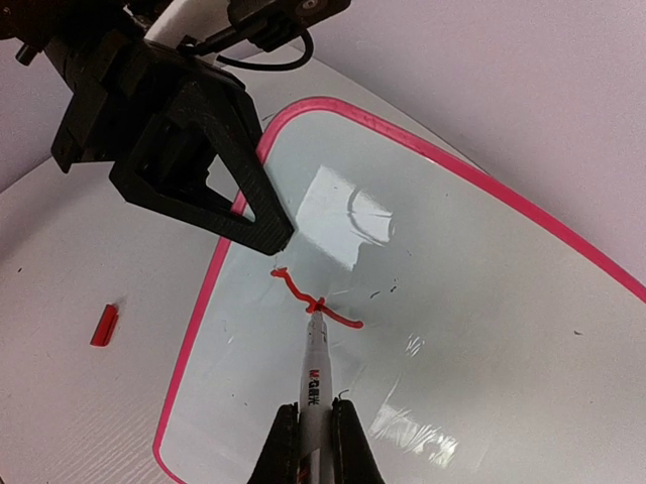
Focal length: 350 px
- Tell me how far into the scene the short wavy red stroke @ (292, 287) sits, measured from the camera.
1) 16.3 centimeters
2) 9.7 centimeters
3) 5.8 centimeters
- 1
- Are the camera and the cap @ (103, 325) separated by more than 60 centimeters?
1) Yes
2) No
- 2
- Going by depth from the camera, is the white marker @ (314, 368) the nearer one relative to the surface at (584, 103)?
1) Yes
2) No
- 1
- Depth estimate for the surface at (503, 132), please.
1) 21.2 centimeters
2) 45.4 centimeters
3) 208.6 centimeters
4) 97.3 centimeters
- 2
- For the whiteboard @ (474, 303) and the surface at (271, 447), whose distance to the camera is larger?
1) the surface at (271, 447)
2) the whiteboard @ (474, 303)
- 2
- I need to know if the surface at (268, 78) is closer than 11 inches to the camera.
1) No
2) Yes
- 1
